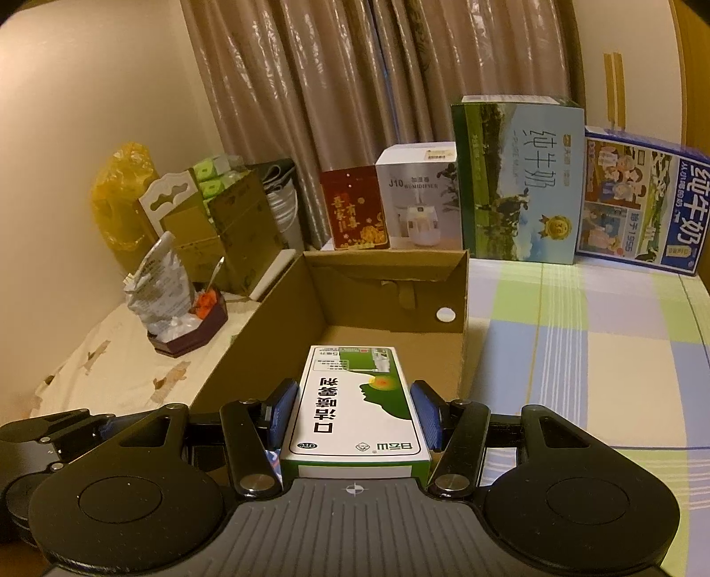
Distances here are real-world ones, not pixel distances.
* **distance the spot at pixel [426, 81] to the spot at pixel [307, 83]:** 539 millimetres
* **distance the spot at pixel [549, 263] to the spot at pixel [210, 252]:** 1049 millimetres
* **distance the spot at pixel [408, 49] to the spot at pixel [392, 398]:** 1412 millimetres
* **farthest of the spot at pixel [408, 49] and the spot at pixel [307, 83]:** the spot at pixel [307, 83]
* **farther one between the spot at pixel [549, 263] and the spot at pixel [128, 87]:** the spot at pixel [128, 87]
